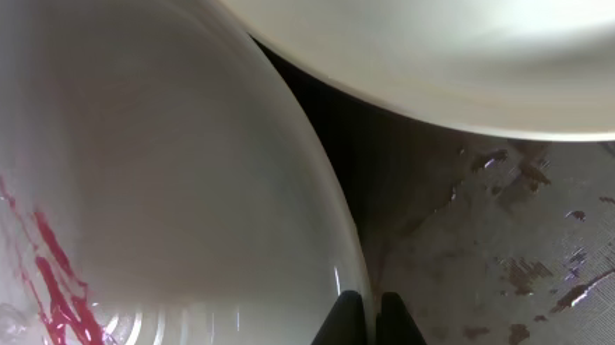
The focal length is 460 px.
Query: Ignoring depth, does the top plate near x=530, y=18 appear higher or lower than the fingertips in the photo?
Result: Higher.
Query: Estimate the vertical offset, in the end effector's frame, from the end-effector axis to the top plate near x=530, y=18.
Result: Up by 5.7 centimeters.
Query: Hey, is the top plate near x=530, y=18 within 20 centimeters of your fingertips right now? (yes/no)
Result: Yes.
